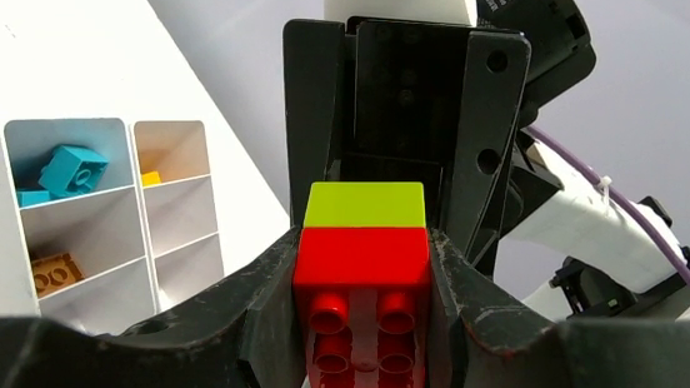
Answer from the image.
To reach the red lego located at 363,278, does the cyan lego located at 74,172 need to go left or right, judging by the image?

Right.

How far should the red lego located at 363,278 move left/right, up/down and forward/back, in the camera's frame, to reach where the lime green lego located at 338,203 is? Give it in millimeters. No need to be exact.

8 millimetres left / 16 millimetres up / 21 millimetres forward.

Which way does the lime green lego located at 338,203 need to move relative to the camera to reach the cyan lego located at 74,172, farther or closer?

Farther.

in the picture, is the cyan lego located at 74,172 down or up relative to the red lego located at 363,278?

Up.

